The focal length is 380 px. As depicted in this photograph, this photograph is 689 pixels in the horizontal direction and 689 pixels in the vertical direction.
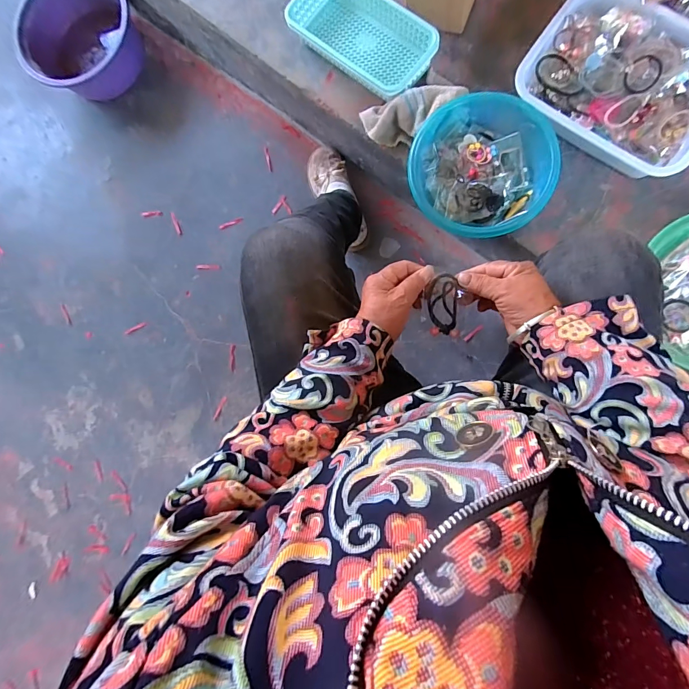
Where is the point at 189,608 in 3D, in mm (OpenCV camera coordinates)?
(-73, 126, 186)

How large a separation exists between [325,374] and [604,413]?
0.257 metres

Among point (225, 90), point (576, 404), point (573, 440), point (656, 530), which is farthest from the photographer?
point (225, 90)

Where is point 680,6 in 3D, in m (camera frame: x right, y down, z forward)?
(0.506, -0.507, 0.535)

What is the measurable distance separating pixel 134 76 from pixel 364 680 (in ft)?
4.070

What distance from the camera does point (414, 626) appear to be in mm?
124

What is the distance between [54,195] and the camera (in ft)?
3.261

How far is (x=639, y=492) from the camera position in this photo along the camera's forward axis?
0.200 meters

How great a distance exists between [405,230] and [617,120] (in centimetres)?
41.3

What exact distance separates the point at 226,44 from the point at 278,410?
819 millimetres

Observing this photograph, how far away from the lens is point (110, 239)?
952 millimetres

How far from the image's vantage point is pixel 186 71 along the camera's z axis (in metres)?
0.928

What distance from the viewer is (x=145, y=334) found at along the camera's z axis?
922mm

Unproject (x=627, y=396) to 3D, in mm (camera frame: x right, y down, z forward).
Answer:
(243, 44, 312)

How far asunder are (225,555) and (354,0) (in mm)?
848

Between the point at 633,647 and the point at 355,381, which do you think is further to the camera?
the point at 355,381

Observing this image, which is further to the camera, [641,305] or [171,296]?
[171,296]

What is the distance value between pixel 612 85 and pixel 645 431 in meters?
0.547

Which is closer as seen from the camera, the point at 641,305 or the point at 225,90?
the point at 641,305

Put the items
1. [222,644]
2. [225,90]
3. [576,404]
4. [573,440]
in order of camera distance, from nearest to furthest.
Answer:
1. [222,644]
2. [573,440]
3. [576,404]
4. [225,90]

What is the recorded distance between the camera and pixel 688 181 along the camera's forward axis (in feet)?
1.910

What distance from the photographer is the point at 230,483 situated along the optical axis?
297 millimetres

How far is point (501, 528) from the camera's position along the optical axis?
0.138 meters
